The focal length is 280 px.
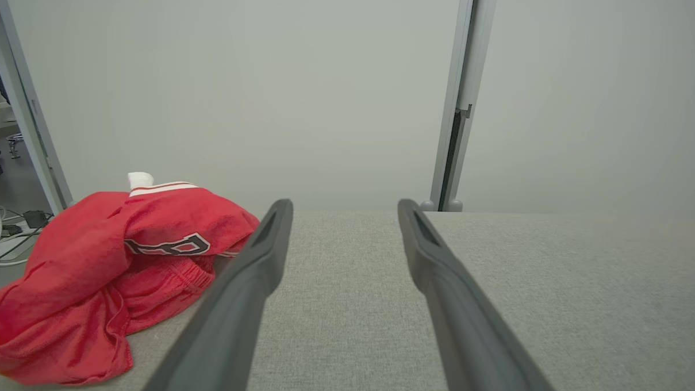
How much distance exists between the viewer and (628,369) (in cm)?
21.2

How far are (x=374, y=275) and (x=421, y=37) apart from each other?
544 mm

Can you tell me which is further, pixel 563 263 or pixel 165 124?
pixel 165 124

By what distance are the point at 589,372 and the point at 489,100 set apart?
2.008 ft

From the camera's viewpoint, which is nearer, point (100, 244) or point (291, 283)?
point (100, 244)

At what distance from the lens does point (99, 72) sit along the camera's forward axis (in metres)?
0.612

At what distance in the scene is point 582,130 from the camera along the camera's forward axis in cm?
69.3

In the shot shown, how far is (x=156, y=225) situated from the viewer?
0.240 metres

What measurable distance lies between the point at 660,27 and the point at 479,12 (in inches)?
17.38

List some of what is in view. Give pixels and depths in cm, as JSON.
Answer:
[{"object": "garment", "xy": [108, 265], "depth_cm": 22.2}]

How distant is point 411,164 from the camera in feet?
2.390

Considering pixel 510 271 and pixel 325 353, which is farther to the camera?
pixel 510 271

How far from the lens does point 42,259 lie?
0.230 meters

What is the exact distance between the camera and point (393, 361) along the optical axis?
8.87 inches

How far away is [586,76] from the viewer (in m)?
0.637

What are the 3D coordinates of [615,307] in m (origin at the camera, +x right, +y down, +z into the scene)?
(0.271, 0.113, 0.269)

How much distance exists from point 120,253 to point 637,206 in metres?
1.180

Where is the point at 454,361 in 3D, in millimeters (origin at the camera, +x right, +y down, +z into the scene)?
(23, 36, 61)
